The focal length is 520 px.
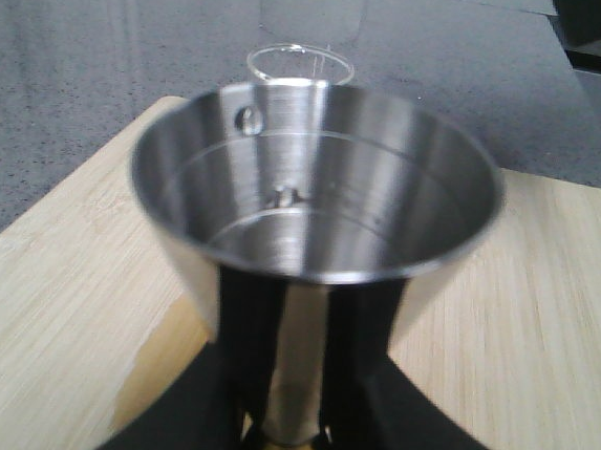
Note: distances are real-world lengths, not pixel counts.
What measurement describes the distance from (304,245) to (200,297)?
0.110 ft

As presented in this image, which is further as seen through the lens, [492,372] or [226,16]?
[226,16]

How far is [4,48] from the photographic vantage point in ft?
1.304

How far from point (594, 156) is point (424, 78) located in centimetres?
15.2

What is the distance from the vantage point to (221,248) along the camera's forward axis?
0.295ft

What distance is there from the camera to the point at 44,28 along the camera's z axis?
437 mm

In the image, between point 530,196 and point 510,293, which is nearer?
point 510,293

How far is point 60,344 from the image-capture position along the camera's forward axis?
0.176 meters

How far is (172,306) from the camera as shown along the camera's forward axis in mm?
195

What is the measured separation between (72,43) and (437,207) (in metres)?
0.423

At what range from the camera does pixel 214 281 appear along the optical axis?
58 millimetres

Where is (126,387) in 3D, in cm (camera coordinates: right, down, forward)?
(-5.5, 5.2, 16.7)

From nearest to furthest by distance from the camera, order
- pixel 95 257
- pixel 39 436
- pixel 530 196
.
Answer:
pixel 39 436 → pixel 95 257 → pixel 530 196

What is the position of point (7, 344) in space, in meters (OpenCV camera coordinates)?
(-0.097, 0.039, 0.173)

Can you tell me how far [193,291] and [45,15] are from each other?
494mm

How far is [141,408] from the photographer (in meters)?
0.074

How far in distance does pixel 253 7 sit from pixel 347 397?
542 mm

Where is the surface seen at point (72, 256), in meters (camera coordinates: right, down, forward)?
(-0.091, 0.013, 0.208)

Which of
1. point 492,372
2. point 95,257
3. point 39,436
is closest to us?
point 39,436

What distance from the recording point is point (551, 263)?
9.47 inches

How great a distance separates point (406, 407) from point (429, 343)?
0.399ft

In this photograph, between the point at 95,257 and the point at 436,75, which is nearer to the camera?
the point at 95,257

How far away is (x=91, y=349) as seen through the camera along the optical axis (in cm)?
17.6
